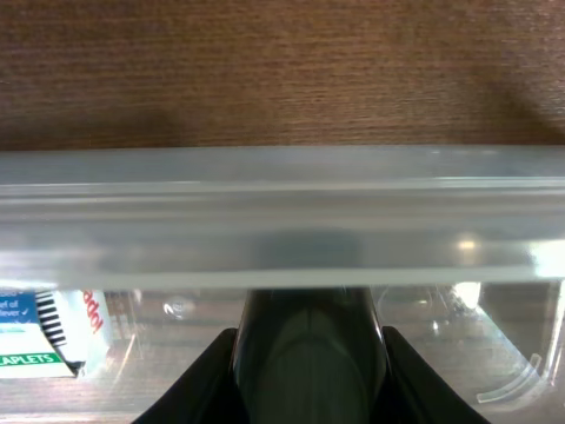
From the camera's point of view, is the spot at pixel 374,383 or the spot at pixel 338,71 farther away?
1) the spot at pixel 374,383
2) the spot at pixel 338,71
2
Which one is more distant from the lens: the spot at pixel 190,323 or the spot at pixel 125,104?
1) the spot at pixel 190,323
2) the spot at pixel 125,104
1
Guess how far the spot at pixel 532,353 is from the lens.
1) 39 cm
2) 15 cm
3) 24 cm
2
Need depth of the spot at pixel 438,103 from the camera.
1) 44 cm
2) 23 cm
3) 12 cm
3
depth of the spot at pixel 416,117
1) 12 cm
2) 8 cm
3) 18 cm
1
